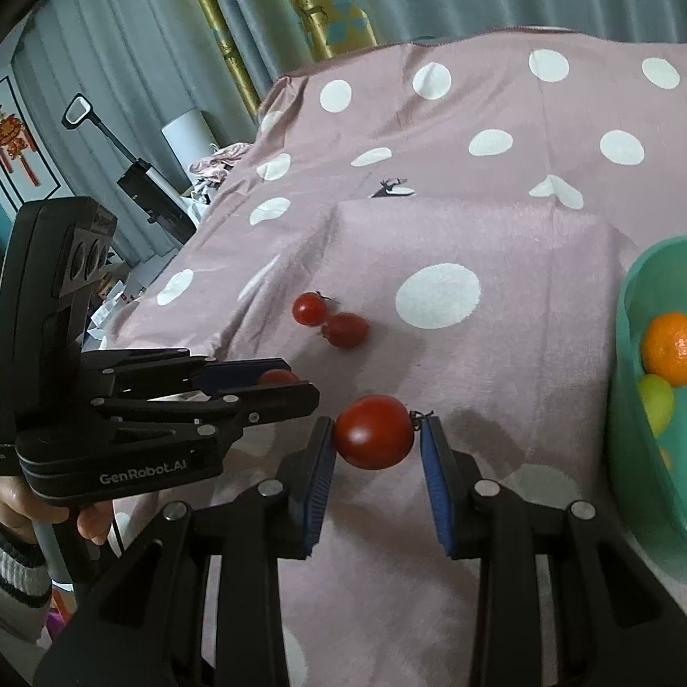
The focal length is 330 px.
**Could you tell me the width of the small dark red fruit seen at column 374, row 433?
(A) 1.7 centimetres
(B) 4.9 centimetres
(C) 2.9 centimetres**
C

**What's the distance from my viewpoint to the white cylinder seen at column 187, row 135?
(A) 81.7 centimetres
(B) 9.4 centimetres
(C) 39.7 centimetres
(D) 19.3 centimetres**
A

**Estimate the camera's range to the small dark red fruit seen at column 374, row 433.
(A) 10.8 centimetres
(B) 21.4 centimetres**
A

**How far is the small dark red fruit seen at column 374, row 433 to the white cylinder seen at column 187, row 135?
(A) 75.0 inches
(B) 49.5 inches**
B

